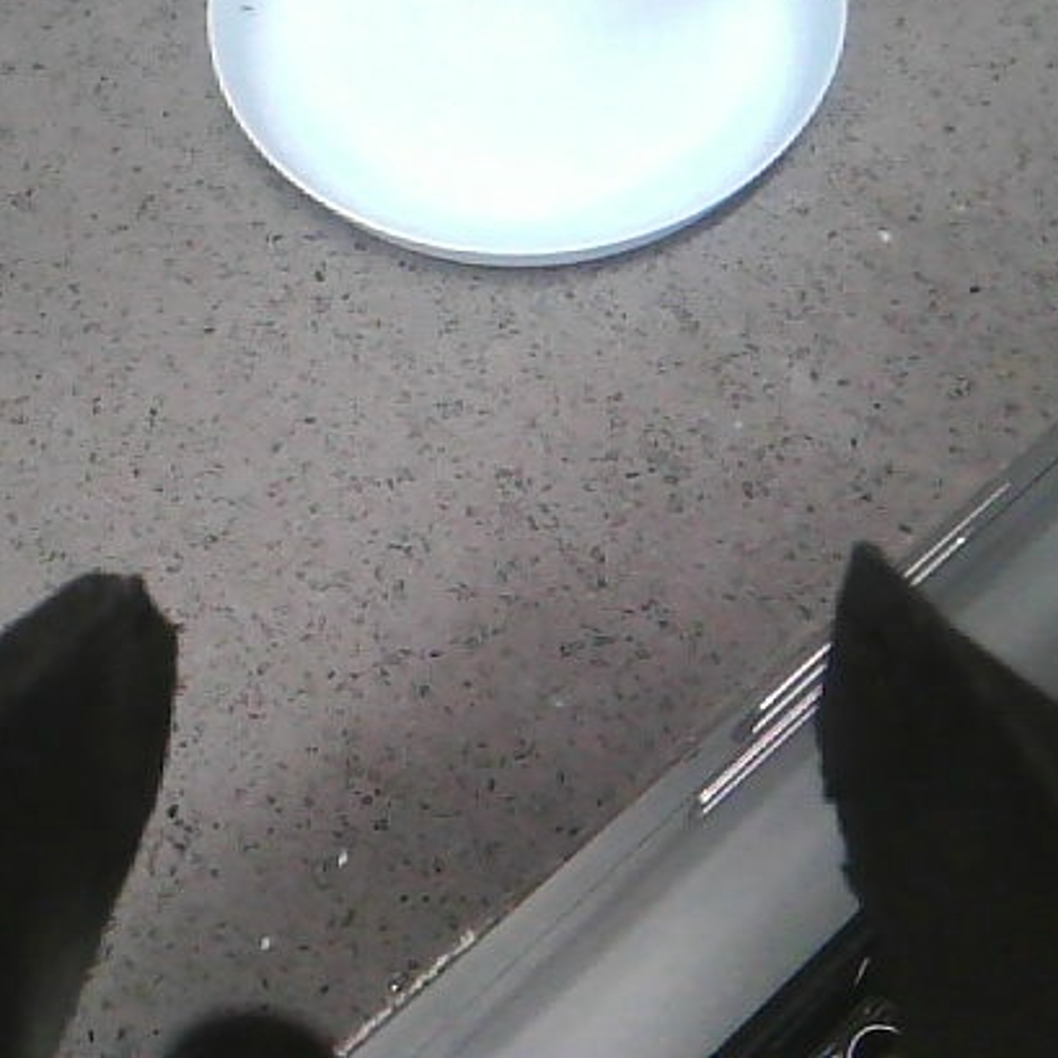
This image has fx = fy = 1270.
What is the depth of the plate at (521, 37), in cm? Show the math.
True span ~ 17.9 cm
Opposite edges: (210, 41), (842, 41)
Span in the image = 842 - 210 = 632 px
Depth = focal length * true span / span in the image = 1270 * 17.9 / 632 = 36.0 cm
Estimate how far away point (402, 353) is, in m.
0.337
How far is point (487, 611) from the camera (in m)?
0.304
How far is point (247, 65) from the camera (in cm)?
36.5
